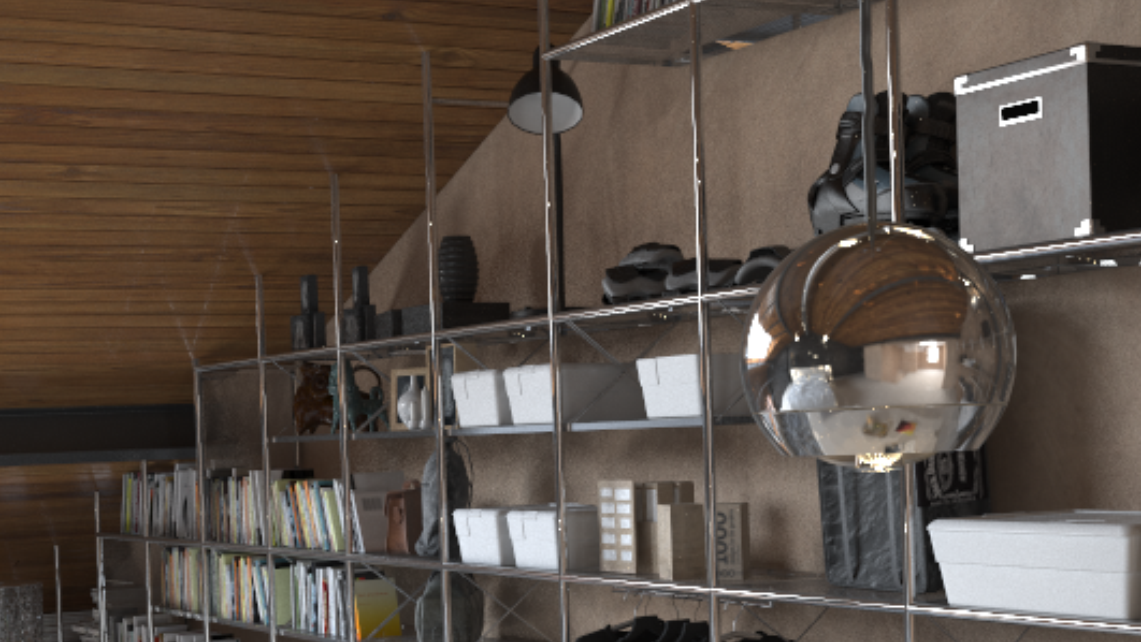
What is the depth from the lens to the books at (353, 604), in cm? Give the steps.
Edges: (343, 569), (337, 638)
Actual size across the line of sight ≈ 20.3 cm
Apparent size = √((343 - 337)² + (638 - 569)²) = 69 px
Focal length ≈ 1910 px
Distance = focal length · actual size / apparent size = 1910 · 20.3 / 69 = 561.9 cm
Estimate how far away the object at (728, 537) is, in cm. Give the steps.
Edges: (730, 501), (730, 582)
Actual size across the line of sight ≈ 16.7 cm
Apparent size = 582 - 501 = 81 px
Distance = focal length · actual size / apparent size = 1910 · 16.7 / 81 = 393.8 cm
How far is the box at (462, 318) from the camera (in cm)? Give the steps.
Edges: (400, 322), (509, 306)
Actual size across the line of sight ≈ 28.7 cm
Apparent size = √((509 - 400)² + (322 - 306)²) = 110 px
Distance = focal length · actual size / apparent size = 1910 · 28.7 / 110 = 498.3 cm
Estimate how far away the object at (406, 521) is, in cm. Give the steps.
Edges: (406, 481), (406, 554)
Actual size across the line of sight ≈ 20.1 cm
Apparent size = 554 - 481 = 73 px
Distance = focal length · actual size / apparent size = 1910 · 20.1 / 73 = 525.9 cm
